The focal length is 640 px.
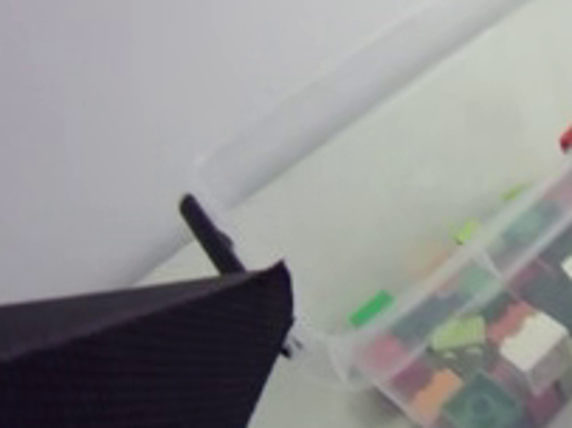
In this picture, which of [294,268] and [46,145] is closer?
[294,268]

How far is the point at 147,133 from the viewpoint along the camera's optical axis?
0.597 m

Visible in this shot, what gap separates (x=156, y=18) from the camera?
0.553 meters

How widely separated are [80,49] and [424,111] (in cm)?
32.2

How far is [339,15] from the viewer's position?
620mm

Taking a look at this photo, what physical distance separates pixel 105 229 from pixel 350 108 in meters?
0.340

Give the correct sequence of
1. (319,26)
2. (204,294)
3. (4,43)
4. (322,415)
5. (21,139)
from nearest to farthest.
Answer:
(204,294) → (322,415) → (4,43) → (21,139) → (319,26)

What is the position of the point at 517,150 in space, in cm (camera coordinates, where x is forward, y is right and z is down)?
(42.6, 16.2, -4.4)

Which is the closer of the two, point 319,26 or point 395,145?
point 395,145

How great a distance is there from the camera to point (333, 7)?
0.615m

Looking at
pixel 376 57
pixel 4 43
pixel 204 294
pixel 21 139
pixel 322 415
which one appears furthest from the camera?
pixel 21 139

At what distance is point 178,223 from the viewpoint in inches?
25.52

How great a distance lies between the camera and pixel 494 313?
9.80 inches

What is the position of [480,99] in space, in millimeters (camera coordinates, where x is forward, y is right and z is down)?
(401, 127, -75)

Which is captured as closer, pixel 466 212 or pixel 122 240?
pixel 466 212

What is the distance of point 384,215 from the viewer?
40.3 cm

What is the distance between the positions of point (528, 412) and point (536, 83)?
231 millimetres

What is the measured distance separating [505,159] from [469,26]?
0.330ft

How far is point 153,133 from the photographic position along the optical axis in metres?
0.600

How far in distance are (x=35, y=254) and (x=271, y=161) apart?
1.133ft

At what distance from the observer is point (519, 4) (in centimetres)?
38.7

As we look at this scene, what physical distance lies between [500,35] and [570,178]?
0.206m

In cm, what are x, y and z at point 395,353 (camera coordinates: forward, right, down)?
(21.1, 3.5, 4.7)
